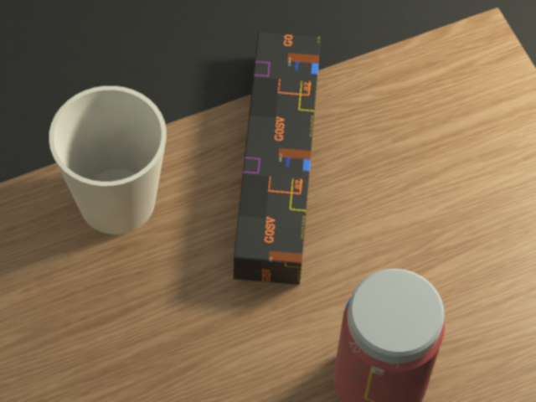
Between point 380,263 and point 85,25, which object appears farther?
point 85,25

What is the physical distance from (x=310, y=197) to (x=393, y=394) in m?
0.186

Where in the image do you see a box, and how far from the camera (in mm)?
(277,159), 1021 mm

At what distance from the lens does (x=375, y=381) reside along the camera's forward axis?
90.1 centimetres

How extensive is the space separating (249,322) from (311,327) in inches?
1.67

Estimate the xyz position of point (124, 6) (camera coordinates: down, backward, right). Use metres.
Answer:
(-0.149, -1.124, -0.110)

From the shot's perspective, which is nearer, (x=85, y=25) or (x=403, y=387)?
(x=403, y=387)

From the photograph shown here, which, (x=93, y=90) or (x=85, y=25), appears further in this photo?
(x=85, y=25)

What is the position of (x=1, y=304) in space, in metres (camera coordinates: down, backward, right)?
(0.071, -1.001, -0.182)

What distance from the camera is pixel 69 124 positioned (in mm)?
985

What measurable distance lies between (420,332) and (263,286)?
168mm

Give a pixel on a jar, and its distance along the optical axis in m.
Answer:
(389, 338), 0.871 m

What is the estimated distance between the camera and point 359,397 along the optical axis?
3.065 ft

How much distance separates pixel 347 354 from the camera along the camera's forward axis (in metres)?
0.903

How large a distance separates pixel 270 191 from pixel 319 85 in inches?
4.79

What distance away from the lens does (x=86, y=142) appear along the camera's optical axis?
1.013 m

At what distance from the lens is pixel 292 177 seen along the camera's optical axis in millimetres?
1014

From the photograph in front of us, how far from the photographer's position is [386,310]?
88.0cm

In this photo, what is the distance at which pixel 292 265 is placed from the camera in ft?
3.238
